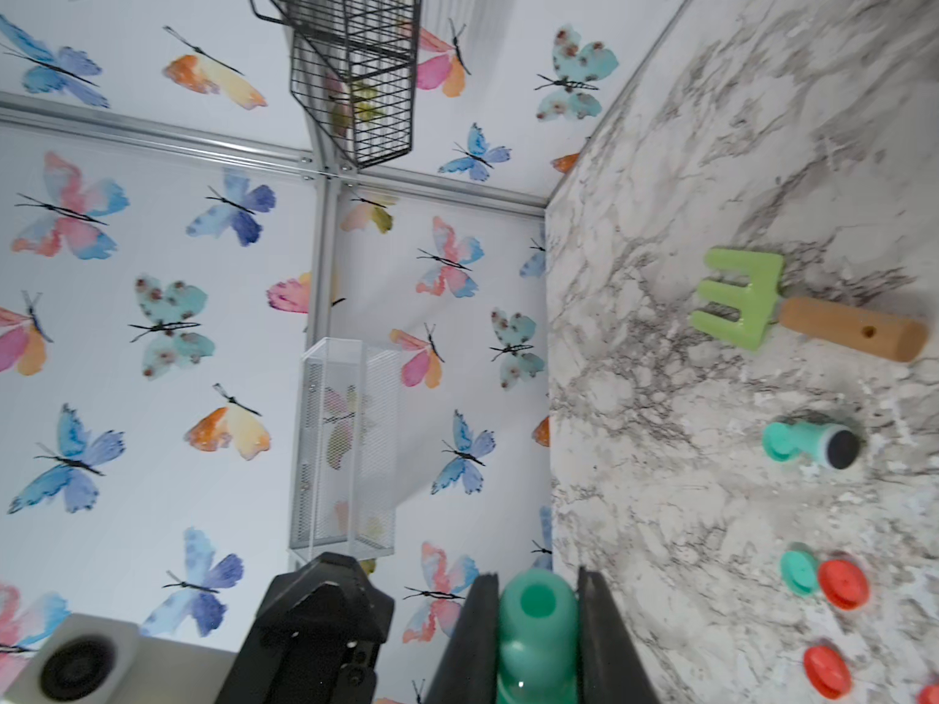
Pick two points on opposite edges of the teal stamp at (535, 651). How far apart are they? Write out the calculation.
True size ≈ 1.4 cm
Opposite edges: (498, 651), (576, 651)
Size in pixels = 576 - 498 = 78 px
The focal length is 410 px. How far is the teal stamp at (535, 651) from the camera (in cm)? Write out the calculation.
Depth = focal length * true size / size in pixels = 410 * 1.4 / 78 = 7.4 cm
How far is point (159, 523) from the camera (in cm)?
59.3
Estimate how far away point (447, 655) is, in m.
0.07
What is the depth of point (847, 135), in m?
0.27
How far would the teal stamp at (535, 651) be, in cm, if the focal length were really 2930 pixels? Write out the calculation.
Depth = focal length * true size / size in pixels = 2930 * 1.4 / 78 = 52.6 cm
